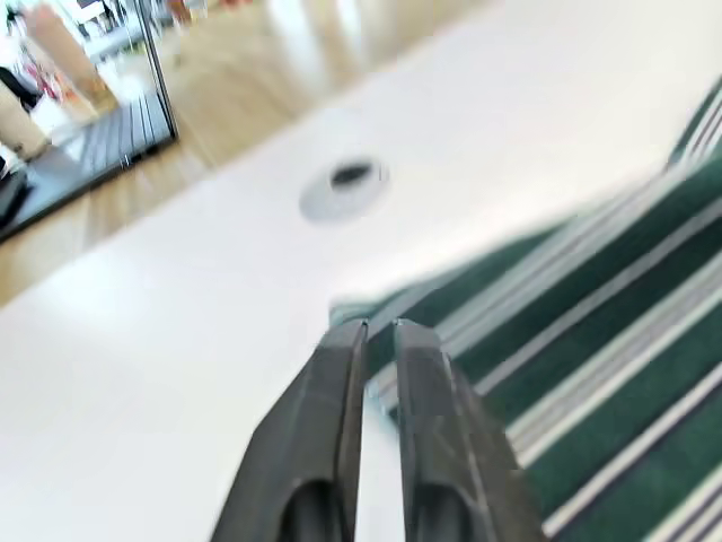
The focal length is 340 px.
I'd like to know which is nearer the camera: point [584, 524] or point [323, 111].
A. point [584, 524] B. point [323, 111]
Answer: A.
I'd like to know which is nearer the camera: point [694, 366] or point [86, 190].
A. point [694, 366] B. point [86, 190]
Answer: A.
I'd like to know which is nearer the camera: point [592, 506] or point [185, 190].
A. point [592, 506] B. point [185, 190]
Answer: A.
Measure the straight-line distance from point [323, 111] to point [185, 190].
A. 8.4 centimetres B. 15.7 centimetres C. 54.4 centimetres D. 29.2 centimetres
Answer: B.
